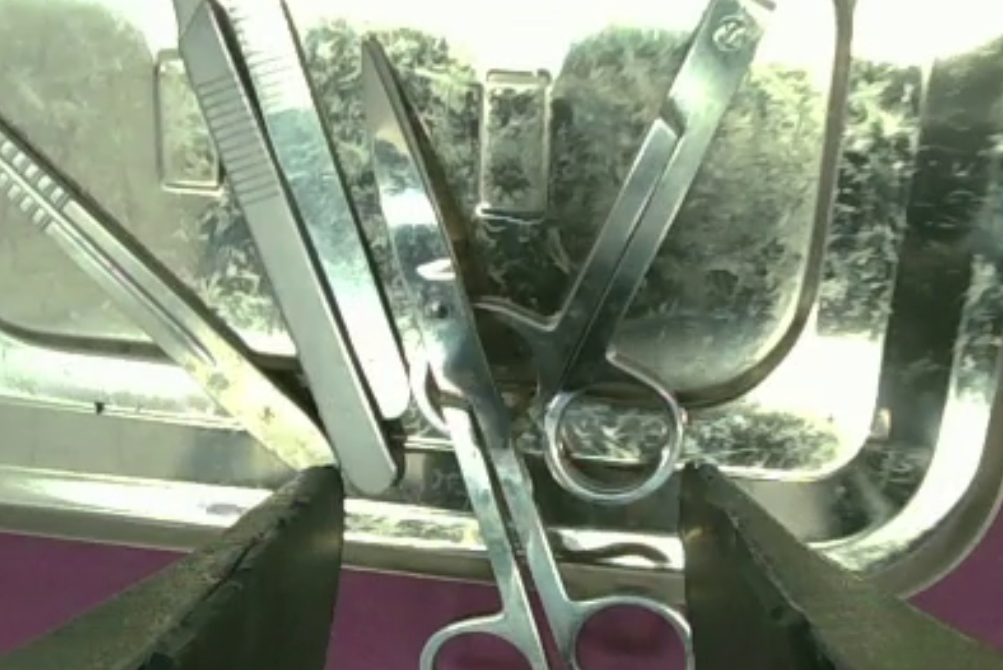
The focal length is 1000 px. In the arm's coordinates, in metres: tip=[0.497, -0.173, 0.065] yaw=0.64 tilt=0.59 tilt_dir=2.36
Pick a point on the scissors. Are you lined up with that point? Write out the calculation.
Scissors: at (469, 406)
Spot straight below the gripper: (543, 390)
Offset right in the image ≈ -0.014 m
Offset up in the image ≈ -0.003 m
Image right, in the arm's axes = (cos(yaw), sin(yaw)) = (cos(0.64), sin(0.64)) = (0.802, 0.597)
Image up, in the arm's axes = (-sin(yaw), cos(yaw)) = (-0.597, 0.802)
Move = offset right * image right + offset up * image up = -0.014 * (0.802, 0.597) + (-0.003) * (-0.597, 0.802) = (-0.009, -0.011) m
Goal = tip + move = (0.497, -0.173) + (-0.009, -0.011) = (0.488, -0.184) m
Distance to move = sqrt((-0.009)^2 + (-0.011)^2) = 0.014 m
Lined up (within 0.02 m)? 0.014 < 0.02, so yes
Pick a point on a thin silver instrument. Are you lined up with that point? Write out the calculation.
Thin silver instrument: at (283, 248)
Spot straight below the gripper: (543, 390)
Offset right in the image ≈ -0.048 m
Offset up in the image ≈ 0.026 m
Image right, in the arm's axes = (cos(yaw), sin(yaw)) = (cos(0.64), sin(0.64)) = (0.802, 0.597)
Image up, in the arm's axes = (-sin(yaw), cos(yaw)) = (-0.597, 0.802)
Move = offset right * image right + offset up * image up = -0.048 * (0.802, 0.597) + 0.026 * (-0.597, 0.802) = (-0.054, -0.008) m
Goal = tip + move = (0.497, -0.173) + (-0.054, -0.008) = (0.443, -0.181) m
Distance to move = sqrt((-0.054)^2 + (-0.008)^2) = 0.055 m
Lined up (within 0.02 m)? 0.055 >= 0.02, so no
